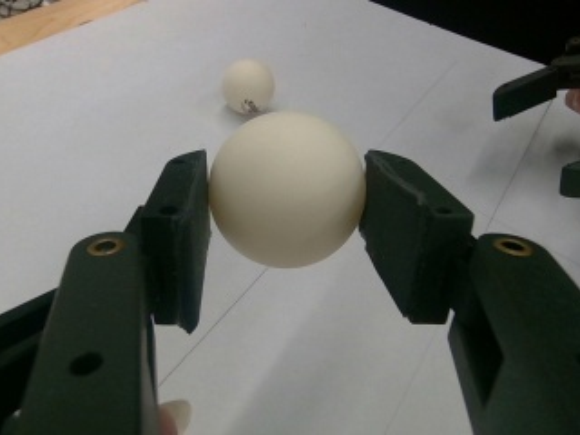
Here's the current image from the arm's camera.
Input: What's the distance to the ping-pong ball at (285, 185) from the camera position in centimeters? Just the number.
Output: 9.5
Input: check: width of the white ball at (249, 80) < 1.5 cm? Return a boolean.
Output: false
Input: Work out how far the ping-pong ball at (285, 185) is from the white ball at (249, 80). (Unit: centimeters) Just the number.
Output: 20.6
